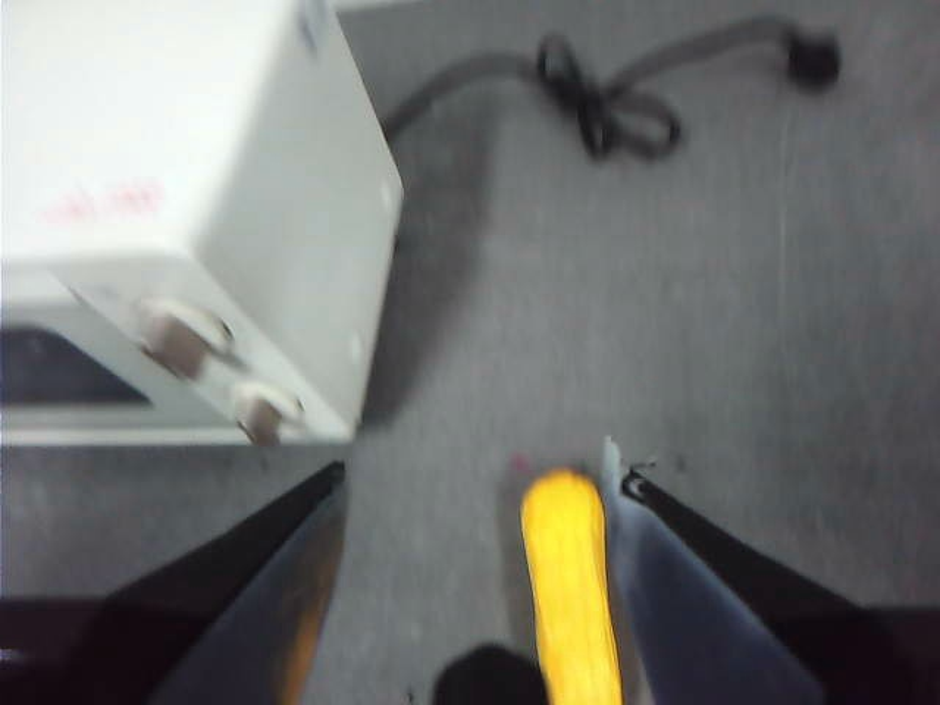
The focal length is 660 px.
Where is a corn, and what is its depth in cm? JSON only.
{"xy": [570, 582], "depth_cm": 31.2}
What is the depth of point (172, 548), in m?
0.40
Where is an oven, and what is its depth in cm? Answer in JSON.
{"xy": [160, 191], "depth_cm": 25.1}
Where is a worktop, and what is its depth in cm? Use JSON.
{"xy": [735, 338], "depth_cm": 40.5}
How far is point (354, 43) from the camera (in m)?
0.64
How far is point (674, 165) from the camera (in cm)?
48.5
